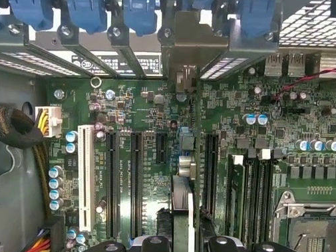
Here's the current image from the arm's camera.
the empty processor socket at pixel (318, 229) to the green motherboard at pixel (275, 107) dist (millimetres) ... 113
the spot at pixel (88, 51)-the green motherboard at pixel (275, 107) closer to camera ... spot at pixel (88, 51)
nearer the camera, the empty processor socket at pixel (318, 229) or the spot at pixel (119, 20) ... spot at pixel (119, 20)
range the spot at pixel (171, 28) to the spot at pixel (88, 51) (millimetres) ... 42
